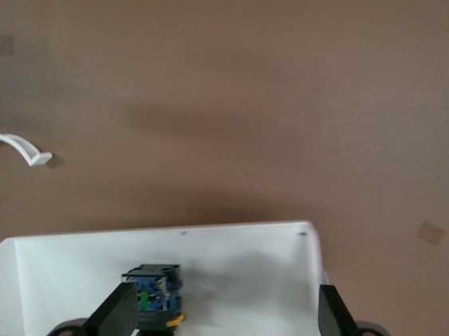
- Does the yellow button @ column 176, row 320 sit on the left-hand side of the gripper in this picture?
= yes
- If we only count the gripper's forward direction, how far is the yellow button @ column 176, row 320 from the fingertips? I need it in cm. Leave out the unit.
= 6.8
